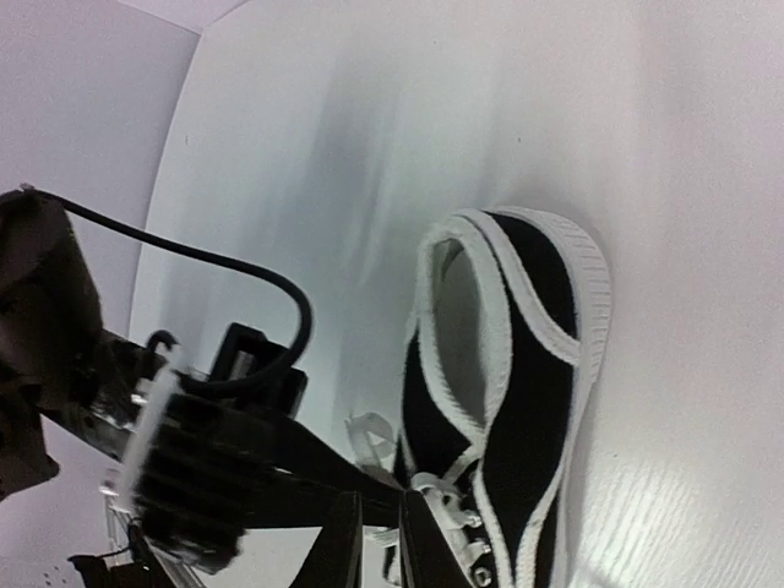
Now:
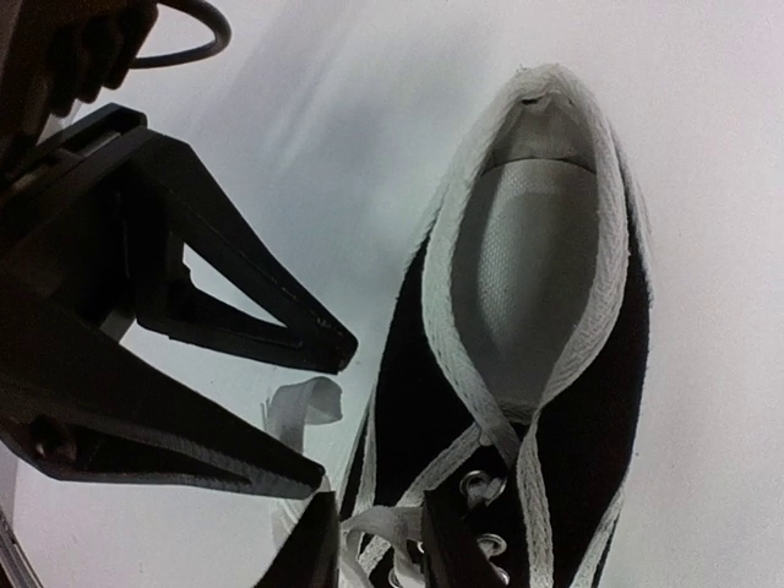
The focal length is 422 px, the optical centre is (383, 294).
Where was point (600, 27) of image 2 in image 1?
[574, 43]
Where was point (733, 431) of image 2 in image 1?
[703, 438]
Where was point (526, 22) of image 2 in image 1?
[505, 54]
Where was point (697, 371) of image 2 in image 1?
[668, 386]
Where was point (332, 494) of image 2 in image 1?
on the gripper
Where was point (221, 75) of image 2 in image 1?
[268, 141]
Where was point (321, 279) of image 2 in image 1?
[374, 324]
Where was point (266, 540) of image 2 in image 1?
hidden
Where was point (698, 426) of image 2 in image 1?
[670, 434]
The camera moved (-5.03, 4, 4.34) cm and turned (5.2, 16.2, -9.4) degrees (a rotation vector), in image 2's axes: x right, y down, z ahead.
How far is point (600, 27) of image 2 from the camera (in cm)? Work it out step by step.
In image 1: (574, 43)
Lens distortion: too large to triangulate
Depth by eye ≈ 17.0 cm
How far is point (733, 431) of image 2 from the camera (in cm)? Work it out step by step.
In image 1: (703, 438)
Lens distortion: too large to triangulate
Depth by eye ≈ 11.3 cm
